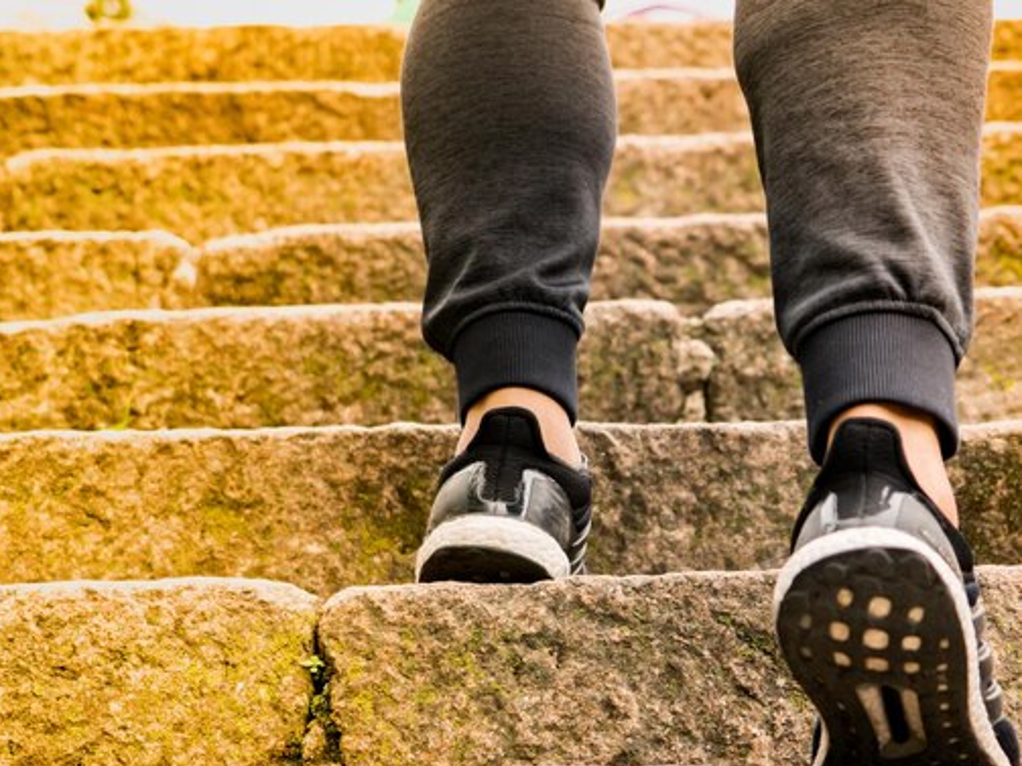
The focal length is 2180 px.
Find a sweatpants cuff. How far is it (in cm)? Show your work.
Location: (878, 372)
Edges: (801, 372), (953, 372)
Span in pixels = 953 - 801 = 152 px
Real span ≈ 9.4 cm
Depth = focal length · real span / span in pixels = 2180 · 9.4 / 152 = 134.8 cm
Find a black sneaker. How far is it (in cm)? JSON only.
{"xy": [888, 622], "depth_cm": 127.8}
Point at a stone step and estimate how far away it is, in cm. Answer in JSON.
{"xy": [246, 368], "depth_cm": 207.5}
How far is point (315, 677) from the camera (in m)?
1.560
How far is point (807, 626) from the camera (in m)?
1.297
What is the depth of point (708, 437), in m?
1.815
